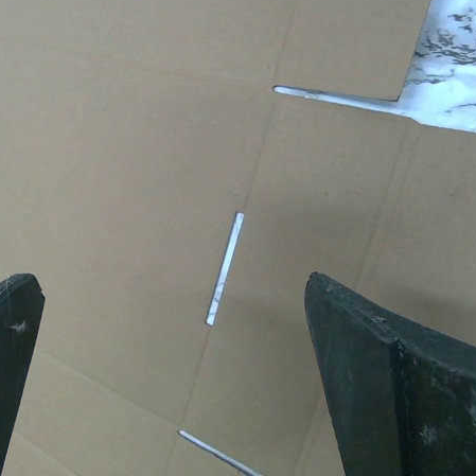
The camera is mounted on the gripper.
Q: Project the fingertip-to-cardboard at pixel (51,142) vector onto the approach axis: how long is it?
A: Approx. 138mm
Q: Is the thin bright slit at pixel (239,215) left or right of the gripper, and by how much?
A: Right by 31mm
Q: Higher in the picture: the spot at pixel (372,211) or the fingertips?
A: The spot at pixel (372,211)
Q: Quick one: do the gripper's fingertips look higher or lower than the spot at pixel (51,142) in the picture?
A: Lower
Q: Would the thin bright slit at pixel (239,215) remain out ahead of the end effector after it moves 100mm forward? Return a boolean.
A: False
